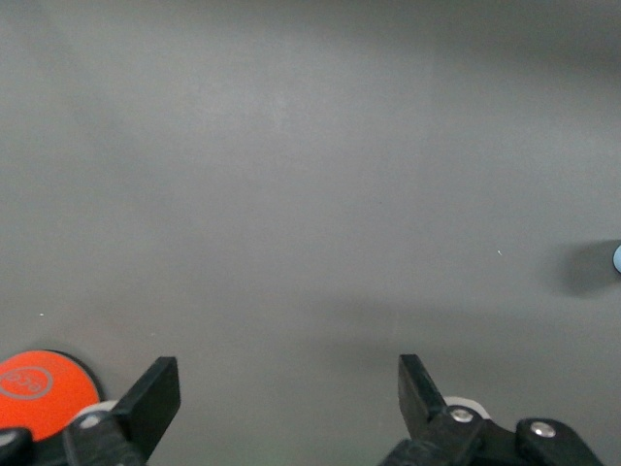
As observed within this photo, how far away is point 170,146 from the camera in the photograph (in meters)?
0.557

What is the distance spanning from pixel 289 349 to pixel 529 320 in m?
0.369

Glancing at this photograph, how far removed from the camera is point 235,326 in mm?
588

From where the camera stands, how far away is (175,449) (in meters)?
0.622

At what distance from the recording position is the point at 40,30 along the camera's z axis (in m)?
0.544

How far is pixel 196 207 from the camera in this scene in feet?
1.861

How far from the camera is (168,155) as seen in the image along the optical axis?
1.835 feet

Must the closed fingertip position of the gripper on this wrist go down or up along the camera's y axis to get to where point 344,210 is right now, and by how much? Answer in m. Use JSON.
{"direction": "up", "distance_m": 0.102}

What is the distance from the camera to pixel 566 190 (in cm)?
54.0

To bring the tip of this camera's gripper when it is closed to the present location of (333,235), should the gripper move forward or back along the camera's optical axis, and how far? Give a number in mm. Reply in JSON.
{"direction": "forward", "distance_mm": 399}

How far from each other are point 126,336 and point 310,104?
462 millimetres

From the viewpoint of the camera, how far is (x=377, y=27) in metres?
0.524

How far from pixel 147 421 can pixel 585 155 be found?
62.9 cm

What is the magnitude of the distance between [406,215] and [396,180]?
0.053 m

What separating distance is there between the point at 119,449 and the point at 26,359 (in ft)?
2.038

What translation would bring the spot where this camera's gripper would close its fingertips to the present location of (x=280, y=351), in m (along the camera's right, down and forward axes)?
(-0.041, 0.118, 0.426)

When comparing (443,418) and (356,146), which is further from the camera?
(356,146)

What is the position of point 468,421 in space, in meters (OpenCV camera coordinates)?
(0.042, 0.050, 0.102)

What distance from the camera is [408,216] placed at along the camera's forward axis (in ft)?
1.820

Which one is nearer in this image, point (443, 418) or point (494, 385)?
point (443, 418)

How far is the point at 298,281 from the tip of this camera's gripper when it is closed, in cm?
41.0

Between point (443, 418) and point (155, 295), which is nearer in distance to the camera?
point (443, 418)

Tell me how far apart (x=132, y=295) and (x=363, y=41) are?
51.6 centimetres

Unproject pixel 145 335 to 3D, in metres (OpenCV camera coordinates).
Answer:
(-0.269, 0.157, 0.597)

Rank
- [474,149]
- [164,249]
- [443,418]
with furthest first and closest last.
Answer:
[164,249]
[474,149]
[443,418]

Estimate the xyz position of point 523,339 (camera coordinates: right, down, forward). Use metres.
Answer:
(0.321, 0.156, 0.570)

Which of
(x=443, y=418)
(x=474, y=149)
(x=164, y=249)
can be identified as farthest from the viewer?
(x=164, y=249)
